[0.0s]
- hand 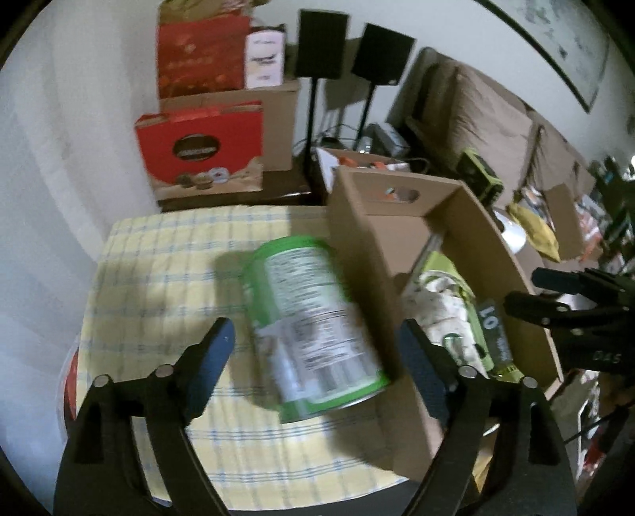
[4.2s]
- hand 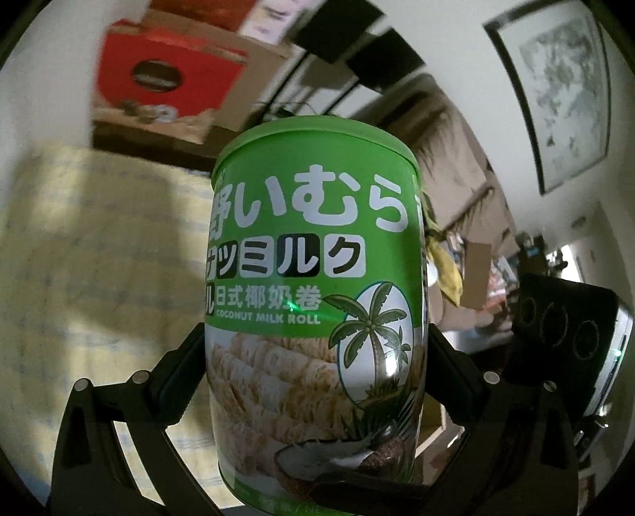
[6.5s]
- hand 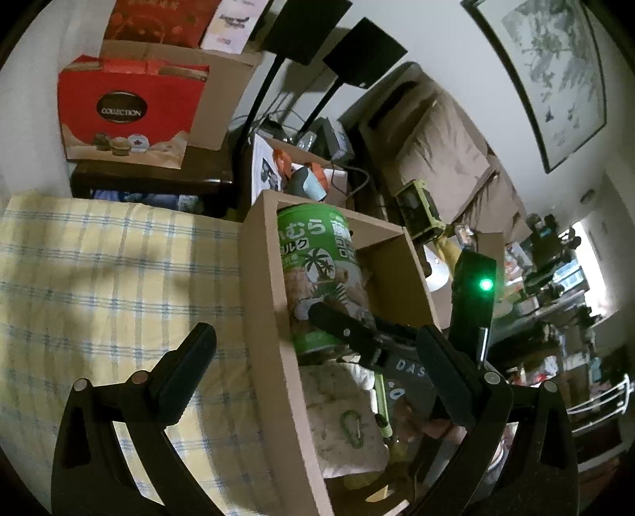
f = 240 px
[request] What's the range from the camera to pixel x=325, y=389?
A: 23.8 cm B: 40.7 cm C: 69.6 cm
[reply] A
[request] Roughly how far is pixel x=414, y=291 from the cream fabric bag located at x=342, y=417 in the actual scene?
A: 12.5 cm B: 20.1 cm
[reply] B
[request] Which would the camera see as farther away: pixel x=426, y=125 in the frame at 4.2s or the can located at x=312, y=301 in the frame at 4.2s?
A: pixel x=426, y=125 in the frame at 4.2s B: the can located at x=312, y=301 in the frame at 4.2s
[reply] A
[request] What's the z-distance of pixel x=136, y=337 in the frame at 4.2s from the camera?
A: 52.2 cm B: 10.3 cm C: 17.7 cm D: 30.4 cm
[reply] C
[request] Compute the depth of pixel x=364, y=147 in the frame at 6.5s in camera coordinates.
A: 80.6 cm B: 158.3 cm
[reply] A
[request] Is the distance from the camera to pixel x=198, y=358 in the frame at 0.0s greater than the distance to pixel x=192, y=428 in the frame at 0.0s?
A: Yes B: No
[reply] B
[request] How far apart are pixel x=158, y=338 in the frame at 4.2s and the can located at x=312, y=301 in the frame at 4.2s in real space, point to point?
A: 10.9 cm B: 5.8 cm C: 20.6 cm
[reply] C
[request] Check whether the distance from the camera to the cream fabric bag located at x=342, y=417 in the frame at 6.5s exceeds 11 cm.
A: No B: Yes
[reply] B
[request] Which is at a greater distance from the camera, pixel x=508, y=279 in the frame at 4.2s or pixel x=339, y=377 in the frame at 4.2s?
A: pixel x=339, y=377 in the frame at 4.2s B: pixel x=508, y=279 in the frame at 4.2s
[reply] B
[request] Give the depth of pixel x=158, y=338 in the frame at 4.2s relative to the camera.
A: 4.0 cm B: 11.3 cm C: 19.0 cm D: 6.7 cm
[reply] C
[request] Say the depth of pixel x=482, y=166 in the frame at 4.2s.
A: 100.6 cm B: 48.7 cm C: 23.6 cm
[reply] A
